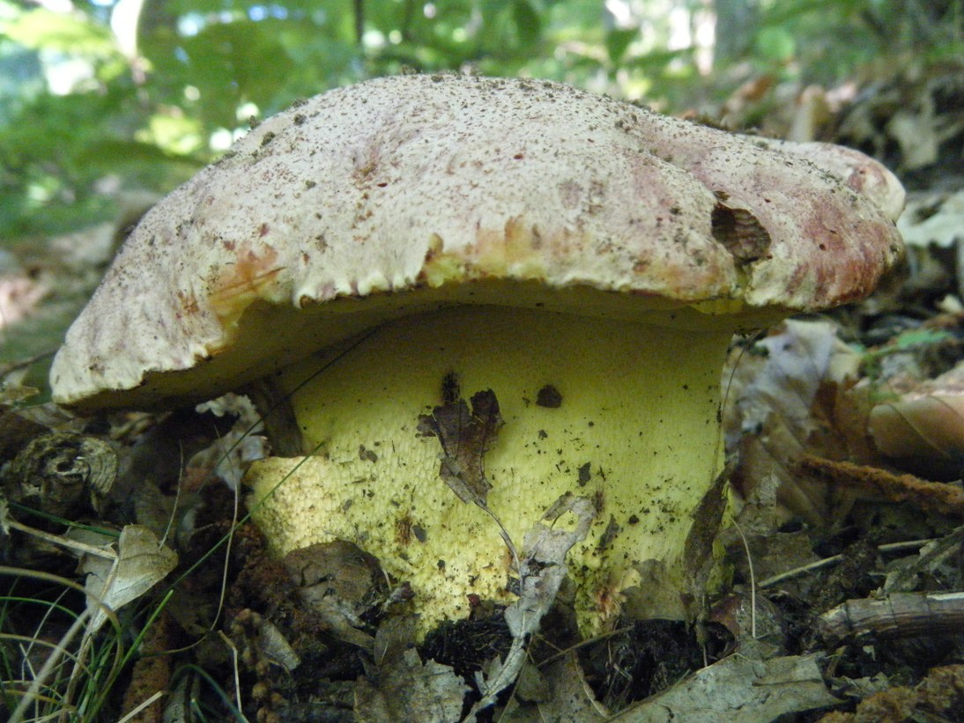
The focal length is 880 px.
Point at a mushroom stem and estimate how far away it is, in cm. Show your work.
Location: (542, 449)
Endpoints: (253, 476), (715, 426)
Apparent span = √((715 - 253)² + (476 - 426)²) = 465 px
Actual span ≈ 7.6 cm
Depth = focal length × actual span / apparent span = 880 × 7.6 / 465 = 14.4 cm
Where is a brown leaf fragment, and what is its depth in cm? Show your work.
Location: (706, 533)
Endpoints: (690, 592), (730, 460)
Apparent span = √((730 - 690)² + (592 - 460)²) = 138 px
Actual span ≈ 2.3 cm
Depth = focal length × actual span / apparent span = 880 × 2.3 / 138 = 14.7 cm
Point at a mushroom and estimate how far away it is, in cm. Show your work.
Location: (479, 301)
Endpoints: (57, 358), (890, 266)
Apparent span = √((890 - 57)² + (358 - 266)²) = 838 px
Actual span ≈ 12.8 cm
Depth = focal length × actual span / apparent span = 880 × 12.8 / 838 = 13.4 cm
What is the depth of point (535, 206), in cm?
11.1
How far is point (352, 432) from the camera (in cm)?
15.1
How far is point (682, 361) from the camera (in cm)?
14.6
